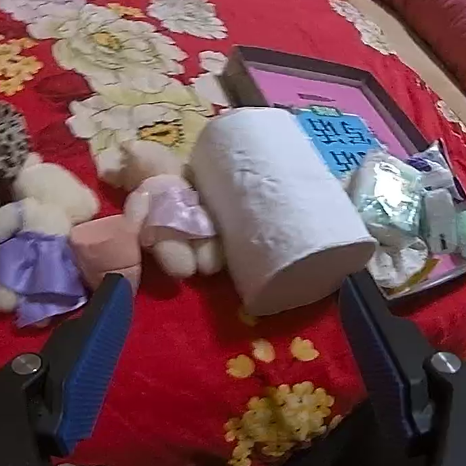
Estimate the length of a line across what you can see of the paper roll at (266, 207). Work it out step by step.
True size ≈ 8.4 cm
Edge pixels: (218, 230), (334, 177)
Size in the image = sqrt((334 - 218)^2 + (230 - 177)^2) = 128 px
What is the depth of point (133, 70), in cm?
39.2
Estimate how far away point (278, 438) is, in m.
0.239
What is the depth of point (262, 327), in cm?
26.4
